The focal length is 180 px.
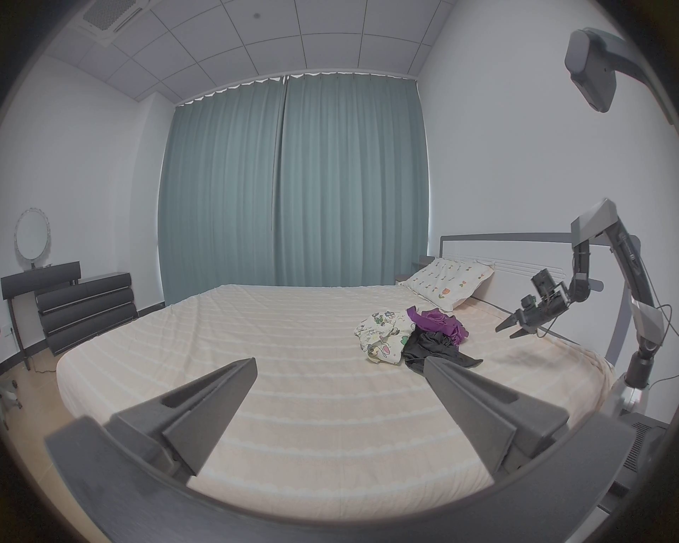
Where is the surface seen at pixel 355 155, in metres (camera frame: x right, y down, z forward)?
(0.173, -1.211, 1.720)

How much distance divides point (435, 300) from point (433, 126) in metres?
1.780

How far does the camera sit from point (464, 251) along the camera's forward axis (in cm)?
119.9

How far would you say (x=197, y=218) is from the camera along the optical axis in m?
1.796

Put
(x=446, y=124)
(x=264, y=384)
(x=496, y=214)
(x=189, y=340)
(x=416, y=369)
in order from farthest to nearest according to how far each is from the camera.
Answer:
(x=446, y=124) > (x=496, y=214) > (x=189, y=340) > (x=416, y=369) > (x=264, y=384)

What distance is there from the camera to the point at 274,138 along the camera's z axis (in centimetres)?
167.2

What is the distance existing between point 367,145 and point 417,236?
1.119 m

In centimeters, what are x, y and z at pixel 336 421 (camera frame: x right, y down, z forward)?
(-0.5, 32.1, 32.3)

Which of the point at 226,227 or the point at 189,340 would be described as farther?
the point at 226,227

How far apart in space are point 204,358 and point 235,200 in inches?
71.38

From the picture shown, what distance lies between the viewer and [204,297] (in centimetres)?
115.0

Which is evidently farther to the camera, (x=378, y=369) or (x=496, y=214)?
(x=496, y=214)

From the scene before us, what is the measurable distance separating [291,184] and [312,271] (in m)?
0.939

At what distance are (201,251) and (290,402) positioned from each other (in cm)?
220.2

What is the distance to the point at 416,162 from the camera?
172.9 centimetres

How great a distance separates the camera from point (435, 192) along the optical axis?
163.3 centimetres

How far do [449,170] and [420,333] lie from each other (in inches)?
58.73

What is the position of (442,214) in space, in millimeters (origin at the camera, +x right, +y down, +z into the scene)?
(968, -530, 1530)

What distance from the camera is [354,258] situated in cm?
188.4

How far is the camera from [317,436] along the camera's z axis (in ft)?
0.929

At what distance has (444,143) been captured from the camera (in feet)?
4.381

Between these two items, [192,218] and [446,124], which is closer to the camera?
[446,124]

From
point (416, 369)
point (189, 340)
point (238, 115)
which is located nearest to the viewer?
point (416, 369)
